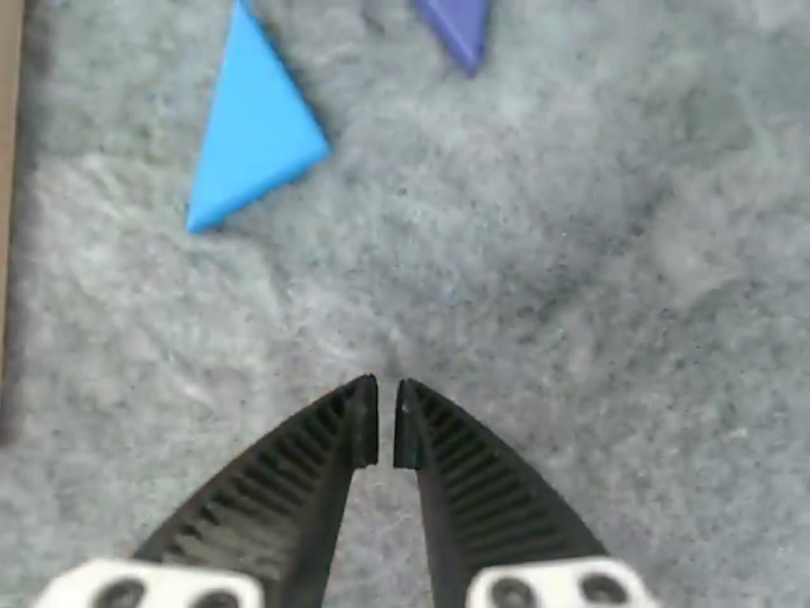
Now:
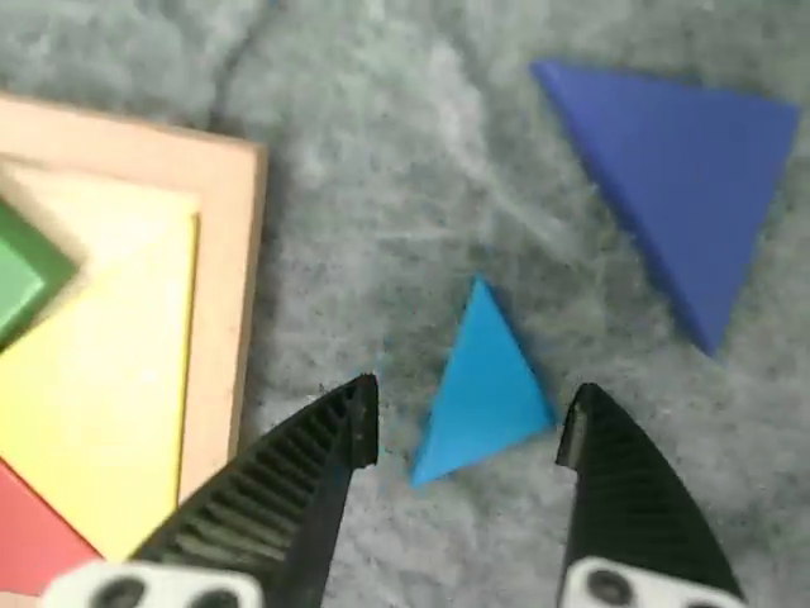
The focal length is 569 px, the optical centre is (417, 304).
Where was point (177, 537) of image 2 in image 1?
on the gripper
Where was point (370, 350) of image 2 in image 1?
[144, 99]
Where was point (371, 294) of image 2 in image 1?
[140, 36]
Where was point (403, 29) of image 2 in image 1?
out of view
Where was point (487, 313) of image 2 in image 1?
[247, 28]
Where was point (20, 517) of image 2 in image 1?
out of view
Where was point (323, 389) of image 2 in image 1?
[99, 147]
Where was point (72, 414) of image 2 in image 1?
out of view
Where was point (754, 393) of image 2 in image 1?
[531, 122]
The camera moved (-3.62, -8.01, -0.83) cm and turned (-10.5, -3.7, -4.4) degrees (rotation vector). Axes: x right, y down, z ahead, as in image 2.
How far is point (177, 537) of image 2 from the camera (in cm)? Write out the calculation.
Same point in image 1: it moves with the camera, so can't triangulate
Estimated depth ≈ 8.1 cm
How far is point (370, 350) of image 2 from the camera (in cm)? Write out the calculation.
Same point in image 1: (144, 99)
Lens distortion: small
Without the rotation = (144, 99) rotated by (10.5, 3.7, 4.4) degrees = (187, -41)
Parallax in y = -41 - 350 = -391 px
Pixels from centre = -41 - 304 = -345 px
Depth = (focal length × move down - pixels from centre × move ahead) / parallax = (569 × (-8.01) - (-345) × (-0.83)) / (-391) = (-4557.69 - 286.35) / (-391) = -4844.04 / (-391) = 12.4 cm
